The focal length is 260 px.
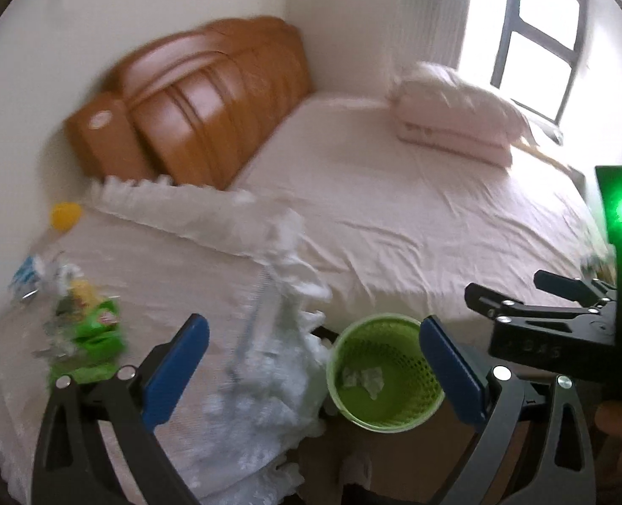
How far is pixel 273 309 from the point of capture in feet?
1.039

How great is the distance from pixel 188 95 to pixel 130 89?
0.197 m

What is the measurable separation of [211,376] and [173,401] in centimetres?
16.4

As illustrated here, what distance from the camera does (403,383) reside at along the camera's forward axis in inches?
25.63

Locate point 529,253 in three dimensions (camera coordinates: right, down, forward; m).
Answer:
(0.783, 0.006, 0.690)

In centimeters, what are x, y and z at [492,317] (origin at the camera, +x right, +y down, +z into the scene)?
(10.9, 3.9, 12.6)

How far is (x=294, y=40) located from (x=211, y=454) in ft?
5.752

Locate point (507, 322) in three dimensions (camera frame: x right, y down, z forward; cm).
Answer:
(9.7, 3.5, 9.9)

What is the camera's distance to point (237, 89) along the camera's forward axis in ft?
2.609

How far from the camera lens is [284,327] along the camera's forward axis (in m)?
0.355

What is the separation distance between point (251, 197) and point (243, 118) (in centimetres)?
68.9

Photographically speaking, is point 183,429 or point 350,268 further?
point 350,268

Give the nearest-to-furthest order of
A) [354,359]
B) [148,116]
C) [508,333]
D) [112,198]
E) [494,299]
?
[508,333] < [494,299] < [112,198] < [148,116] < [354,359]

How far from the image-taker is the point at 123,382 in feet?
0.204

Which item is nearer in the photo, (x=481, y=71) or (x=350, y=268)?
(x=350, y=268)

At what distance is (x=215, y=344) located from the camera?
0.242 meters

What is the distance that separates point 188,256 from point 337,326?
1.448ft

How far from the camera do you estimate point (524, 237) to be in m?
0.736

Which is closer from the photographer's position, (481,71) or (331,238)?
(331,238)

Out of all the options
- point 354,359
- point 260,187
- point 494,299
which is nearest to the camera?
point 494,299

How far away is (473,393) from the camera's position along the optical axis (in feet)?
0.212

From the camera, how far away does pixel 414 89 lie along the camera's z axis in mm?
890

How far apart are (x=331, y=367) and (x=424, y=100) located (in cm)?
106.0
